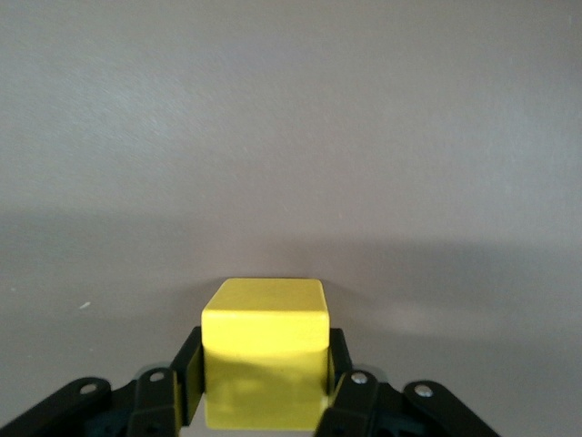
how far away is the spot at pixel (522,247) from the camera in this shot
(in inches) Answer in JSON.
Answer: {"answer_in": 7.2}
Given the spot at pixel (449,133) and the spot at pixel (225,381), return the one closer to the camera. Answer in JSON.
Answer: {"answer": "spot at pixel (225,381)"}
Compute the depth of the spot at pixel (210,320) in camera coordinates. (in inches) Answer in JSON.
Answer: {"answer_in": 5.4}
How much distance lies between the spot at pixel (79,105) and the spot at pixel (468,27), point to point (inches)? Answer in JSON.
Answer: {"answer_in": 7.8}
